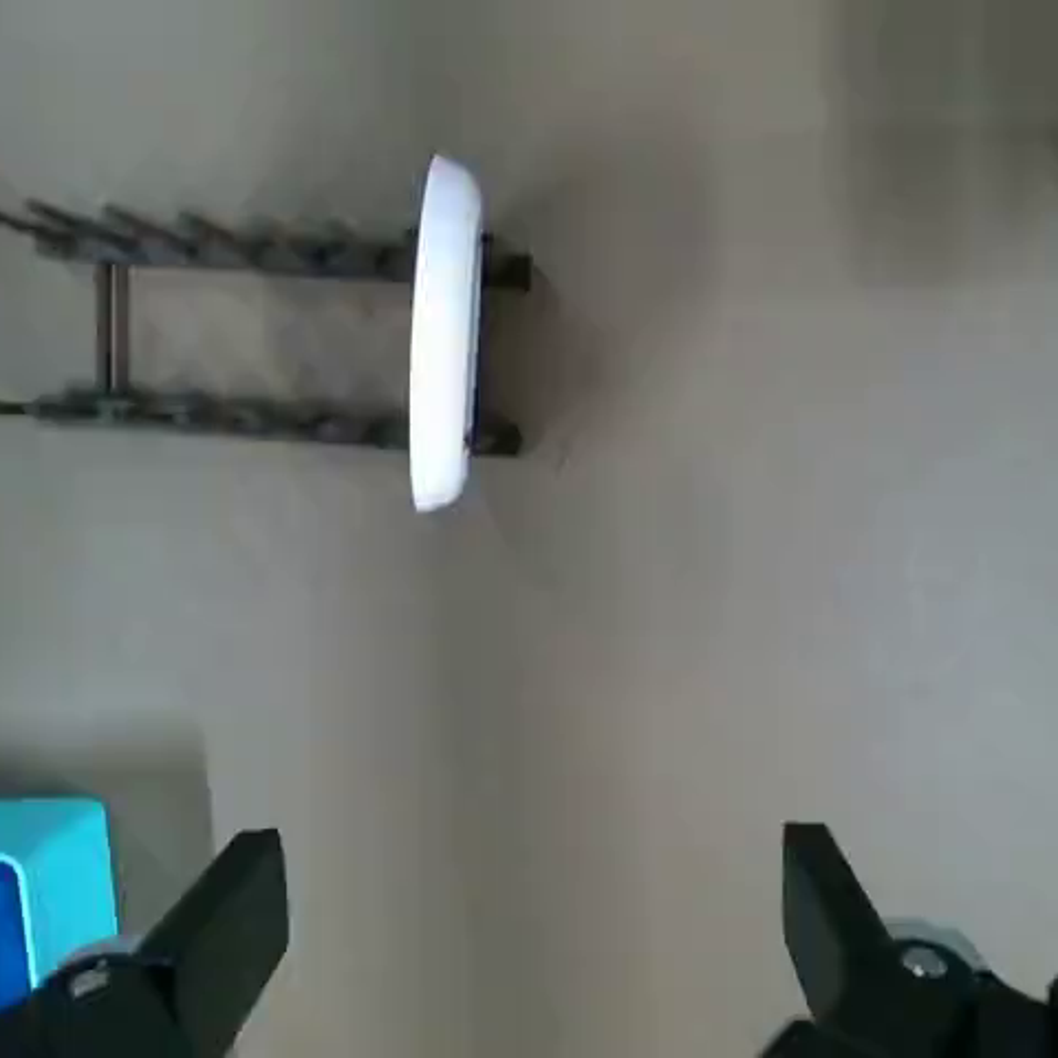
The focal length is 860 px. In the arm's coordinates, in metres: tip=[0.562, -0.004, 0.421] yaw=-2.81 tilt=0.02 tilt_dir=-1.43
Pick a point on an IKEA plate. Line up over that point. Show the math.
IKEA plate: pixel (448, 331)
Going straight down, the gripper lands at: (576, 552)
Gap right in the picture ≈ -0.051 m
Gap up in the picture ≈ 0.121 m
Picture right, in the arm's axes = (cos(yaw), sin(yaw)) = (cos(-2.81), sin(-2.81)) = (-0.946, -0.326)
Picture up, in the arm's axes = (-sin(yaw), cos(yaw)) = (0.326, -0.946)
Move = gap right × picture right + gap up × picture up = -0.051 × (-0.946, -0.326) + 0.121 × (0.326, -0.946) = (0.088, -0.098) m
Target = tip + move = (0.562, -0.004) + (0.088, -0.098) = (0.650, -0.102) m
Distance to move = √(0.088² + (-0.098)²) = 0.132 m
Already lined up (within 0.02 m)? 0.132 ≥ 0.02, so no
